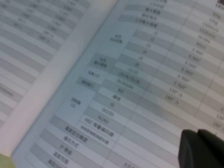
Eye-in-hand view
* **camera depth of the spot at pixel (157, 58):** 18.4 cm.
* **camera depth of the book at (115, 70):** 18.4 cm.
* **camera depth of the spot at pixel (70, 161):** 16.4 cm.
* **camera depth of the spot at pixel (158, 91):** 17.5 cm.
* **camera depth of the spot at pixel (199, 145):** 9.6 cm.
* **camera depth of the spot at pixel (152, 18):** 19.6 cm.
